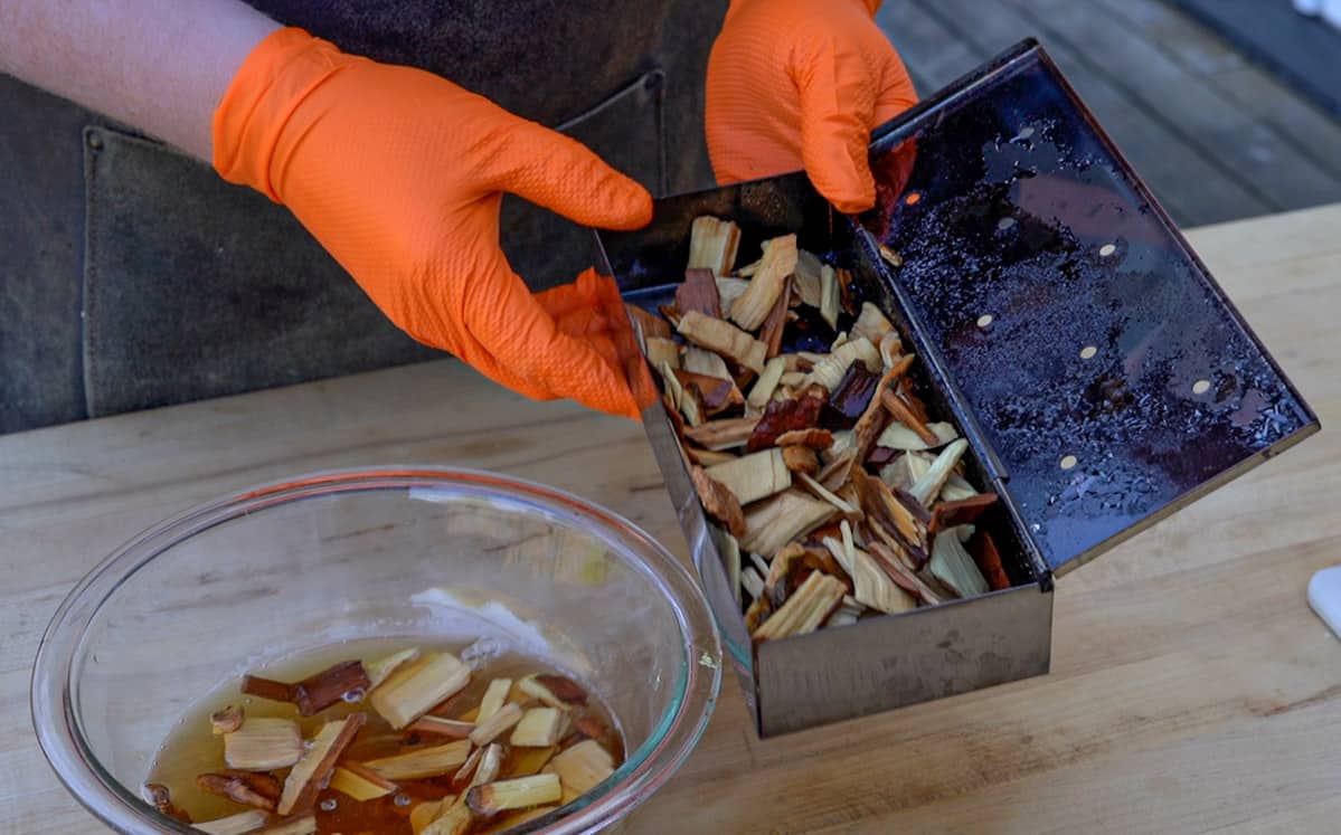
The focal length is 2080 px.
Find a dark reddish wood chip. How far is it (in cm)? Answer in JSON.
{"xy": [312, 688], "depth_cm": 74.8}
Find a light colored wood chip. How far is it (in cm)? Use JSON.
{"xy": [422, 761], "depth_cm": 71.9}
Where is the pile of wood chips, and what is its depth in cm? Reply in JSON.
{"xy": [811, 442], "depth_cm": 78.5}
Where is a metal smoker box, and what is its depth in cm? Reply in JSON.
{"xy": [1001, 362], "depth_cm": 77.9}
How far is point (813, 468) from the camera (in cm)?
78.5
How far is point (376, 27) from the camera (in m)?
0.920
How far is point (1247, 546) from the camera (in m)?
0.863
